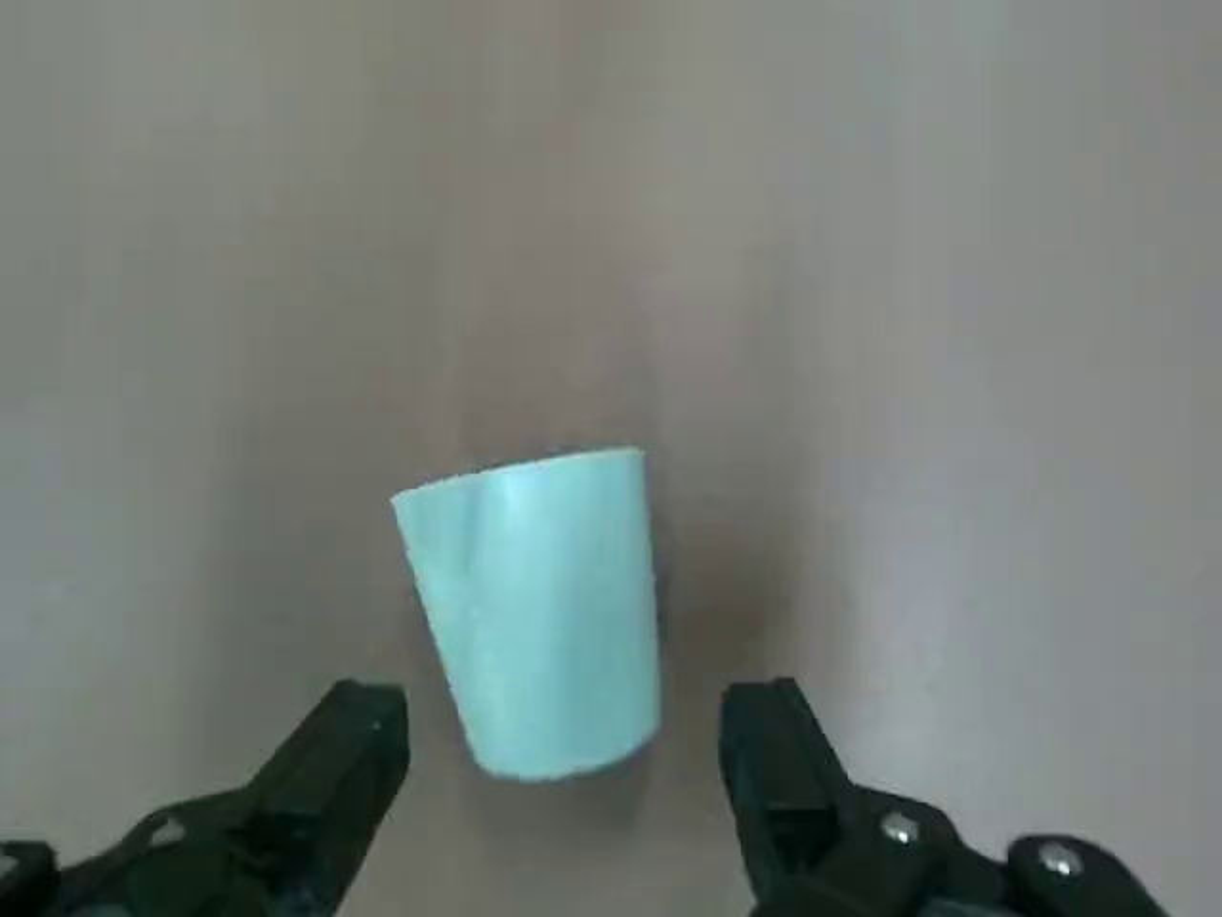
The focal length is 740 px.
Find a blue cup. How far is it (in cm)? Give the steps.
Location: (527, 554)
Endpoints: (514, 464), (576, 772)
Apparent size = sqrt((576 - 514)^2 + (772 - 464)^2) = 314 px
Actual size ≈ 8.2 cm
Depth = focal length * actual size / apparent size = 740 * 8.2 / 314 = 19.3 cm
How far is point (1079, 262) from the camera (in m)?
0.237
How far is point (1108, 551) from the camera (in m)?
0.224
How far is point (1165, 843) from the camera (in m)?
0.211
